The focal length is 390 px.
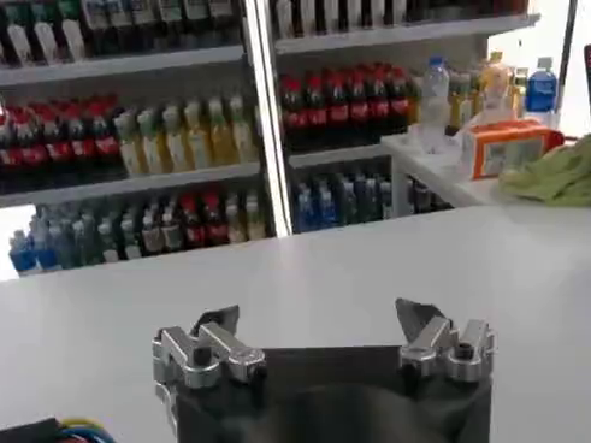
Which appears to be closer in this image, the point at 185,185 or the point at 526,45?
the point at 185,185

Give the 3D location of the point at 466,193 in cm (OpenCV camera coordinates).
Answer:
(31.8, -5.3, 72.1)

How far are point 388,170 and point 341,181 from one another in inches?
7.81

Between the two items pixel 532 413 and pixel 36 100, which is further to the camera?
pixel 36 100

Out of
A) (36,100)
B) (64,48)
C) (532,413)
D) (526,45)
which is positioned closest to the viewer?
(532,413)

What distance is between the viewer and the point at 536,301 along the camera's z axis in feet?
1.37

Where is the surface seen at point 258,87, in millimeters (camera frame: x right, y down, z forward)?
(-103, -375, 1110)

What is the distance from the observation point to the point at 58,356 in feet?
1.36

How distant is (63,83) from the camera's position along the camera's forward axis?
1451 mm

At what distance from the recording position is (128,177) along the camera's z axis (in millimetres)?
1280

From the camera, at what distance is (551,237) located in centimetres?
53.0

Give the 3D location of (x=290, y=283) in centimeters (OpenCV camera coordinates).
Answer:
(-0.6, 7.8, 49.6)

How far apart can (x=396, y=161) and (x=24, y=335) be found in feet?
3.28

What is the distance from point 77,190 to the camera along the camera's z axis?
1.25 m

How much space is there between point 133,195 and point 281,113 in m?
0.71

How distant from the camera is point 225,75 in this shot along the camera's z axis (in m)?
1.54

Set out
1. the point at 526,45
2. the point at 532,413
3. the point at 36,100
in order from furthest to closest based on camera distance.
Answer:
the point at 526,45
the point at 36,100
the point at 532,413

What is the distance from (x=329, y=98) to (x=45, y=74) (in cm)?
84.6

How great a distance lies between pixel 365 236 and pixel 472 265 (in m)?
0.16

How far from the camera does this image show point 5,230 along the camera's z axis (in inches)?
76.20

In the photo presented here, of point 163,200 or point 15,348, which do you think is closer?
point 15,348

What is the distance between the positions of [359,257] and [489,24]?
3.736 ft

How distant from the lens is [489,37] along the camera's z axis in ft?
5.34
